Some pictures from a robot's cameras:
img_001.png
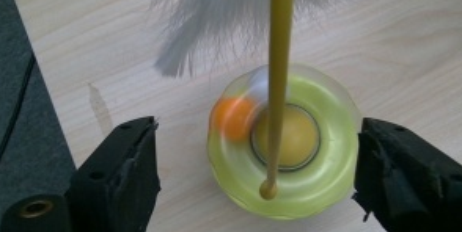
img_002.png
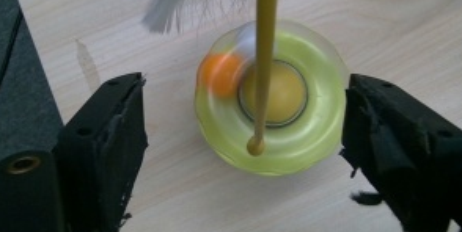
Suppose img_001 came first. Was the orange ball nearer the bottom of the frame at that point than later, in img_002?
yes
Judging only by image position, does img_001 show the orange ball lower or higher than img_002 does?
lower
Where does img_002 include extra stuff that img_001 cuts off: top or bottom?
bottom
